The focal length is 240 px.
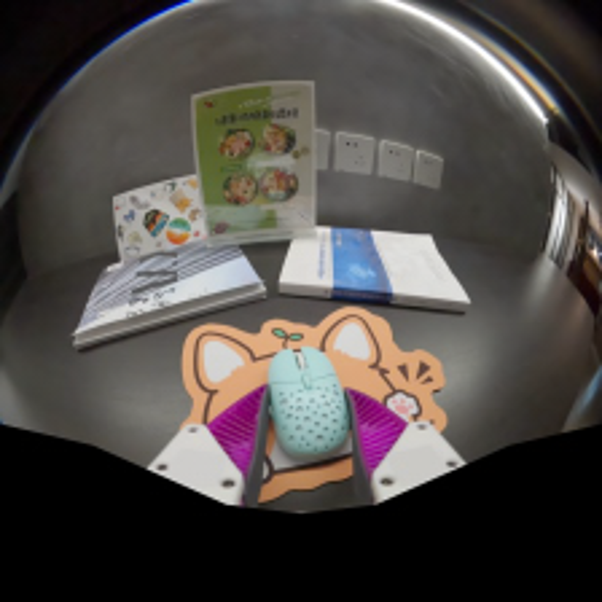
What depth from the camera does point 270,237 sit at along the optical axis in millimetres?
433

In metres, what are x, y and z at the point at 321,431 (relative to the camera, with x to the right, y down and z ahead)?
(0.012, 0.080, 0.127)

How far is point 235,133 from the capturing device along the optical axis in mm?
312

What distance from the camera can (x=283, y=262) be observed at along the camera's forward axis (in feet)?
1.308

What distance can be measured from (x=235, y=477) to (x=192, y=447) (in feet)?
0.089

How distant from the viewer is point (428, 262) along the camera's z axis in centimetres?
38.1

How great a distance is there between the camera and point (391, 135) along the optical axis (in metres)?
0.403

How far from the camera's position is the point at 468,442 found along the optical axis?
0.479ft

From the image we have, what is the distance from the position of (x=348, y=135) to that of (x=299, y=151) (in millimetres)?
145

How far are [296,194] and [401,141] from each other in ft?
0.979

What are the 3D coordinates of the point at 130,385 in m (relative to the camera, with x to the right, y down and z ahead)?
(-0.182, 0.091, 0.187)

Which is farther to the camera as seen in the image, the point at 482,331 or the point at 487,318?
the point at 487,318

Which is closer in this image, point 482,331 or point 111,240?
point 482,331

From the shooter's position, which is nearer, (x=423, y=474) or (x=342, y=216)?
(x=423, y=474)

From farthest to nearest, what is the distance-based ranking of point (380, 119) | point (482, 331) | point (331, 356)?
1. point (380, 119)
2. point (482, 331)
3. point (331, 356)

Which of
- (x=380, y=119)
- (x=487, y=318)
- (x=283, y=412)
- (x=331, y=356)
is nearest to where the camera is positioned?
(x=283, y=412)

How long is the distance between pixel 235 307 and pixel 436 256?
375 millimetres

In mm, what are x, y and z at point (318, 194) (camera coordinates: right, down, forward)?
(37, -230, 477)

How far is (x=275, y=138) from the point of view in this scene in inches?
12.95

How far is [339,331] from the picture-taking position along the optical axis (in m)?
0.267

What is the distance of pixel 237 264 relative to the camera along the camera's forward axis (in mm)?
365

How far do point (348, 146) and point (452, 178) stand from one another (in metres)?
0.318

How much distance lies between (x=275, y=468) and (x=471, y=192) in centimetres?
77.5
